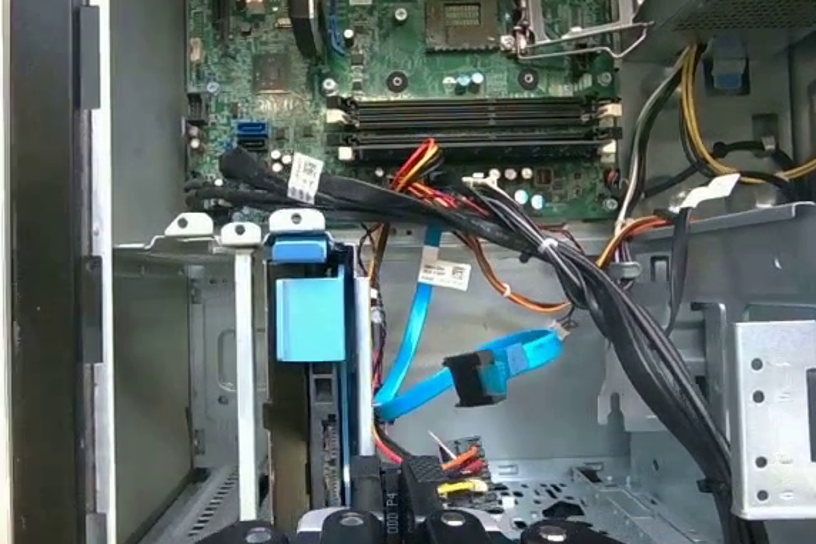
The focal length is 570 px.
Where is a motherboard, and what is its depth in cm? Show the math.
Pixel: (351, 37)
Endpoints: (188, 65), (616, 68)
Apparent size = √((616 - 188)² + (68 - 65)²) = 428 px
Physical size ≈ 24.6 cm
Depth = focal length · physical size / apparent size = 570 · 24.6 / 428 = 32.8 cm
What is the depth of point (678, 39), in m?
0.304
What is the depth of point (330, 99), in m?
0.305
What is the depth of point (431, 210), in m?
0.252
